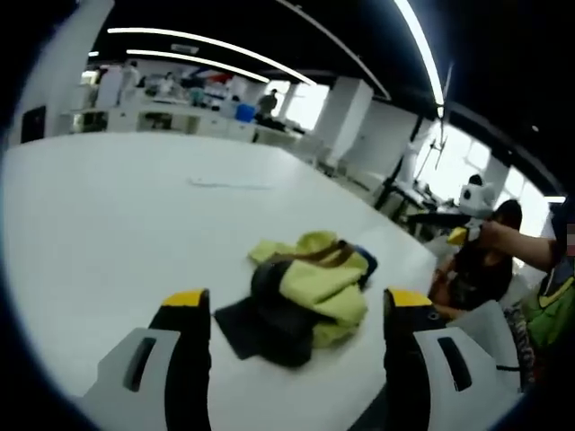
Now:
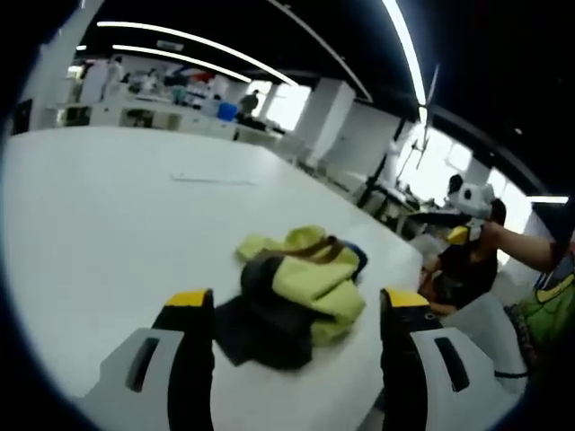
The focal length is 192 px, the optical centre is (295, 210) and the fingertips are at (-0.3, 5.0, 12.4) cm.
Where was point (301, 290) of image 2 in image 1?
[306, 293]
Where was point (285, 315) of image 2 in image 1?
[289, 317]
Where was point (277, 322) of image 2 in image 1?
[281, 324]
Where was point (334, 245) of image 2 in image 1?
[344, 249]
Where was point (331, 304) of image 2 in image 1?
[333, 308]
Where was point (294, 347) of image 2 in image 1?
[295, 347]
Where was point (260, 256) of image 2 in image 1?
[271, 260]
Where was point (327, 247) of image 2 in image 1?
[337, 251]
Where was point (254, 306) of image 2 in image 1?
[260, 308]
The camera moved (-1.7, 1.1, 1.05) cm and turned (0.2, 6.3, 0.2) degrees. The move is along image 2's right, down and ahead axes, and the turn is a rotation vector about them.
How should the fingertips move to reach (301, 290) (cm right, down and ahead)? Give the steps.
In image 1: (306, 293)
Lens distortion: small
With the camera's turn undone = (306, 293) rotated by (-0.2, -6.3, -0.2) degrees = (285, 294)
Shift in x = 285 - 301 = -16 px
Pixels from centre = 285 - 295 = -10 px
Depth = (focal length × move right - pixels from centre × move ahead) / shift = (192 × (-1.7) - (-10) × 1.05) / (-16) = (-326.4 - (-10.5)) / (-16) = -315.9 / (-16) = 19.7 cm
Right of the camera ≈ 0.7 cm
Down from the camera ≈ 8.8 cm
From the fingertips = (right, down, depth) - fingertips = (0.7, 8.8, 19.7) - (-0.3, 5.0, 12.4) = (1.0, 3.8, 7.3) cm
Would the fingertips close on that exact spot? no
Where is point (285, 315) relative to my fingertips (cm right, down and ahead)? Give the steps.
In image 1: (289, 317)
Lens distortion: significant, but it mostly cancels in the depth
With the camera's turn undone = (289, 317) rotated by (-0.2, -6.3, -0.2) degrees = (268, 319)
Shift in x = 268 - 285 = -17 px
Pixels from centre = 268 - 295 = -27 px
Depth = (focal length × move right - pixels from centre × move ahead) / shift = (192 × (-1.7) - (-27) × 1.05) / (-17) = (-326.4 - (-28.35)) / (-17) = -298.05 / (-17) = 17.5 cm
Right of the camera ≈ -1.0 cm
Down from the camera ≈ 10.8 cm
From the fingertips = (right, down, depth) - fingertips = (-1.0, 10.8, 17.5) - (-0.3, 5.0, 12.4) = (-0.7, 5.8, 5.1) cm
Would the fingertips close on that exact spot? no
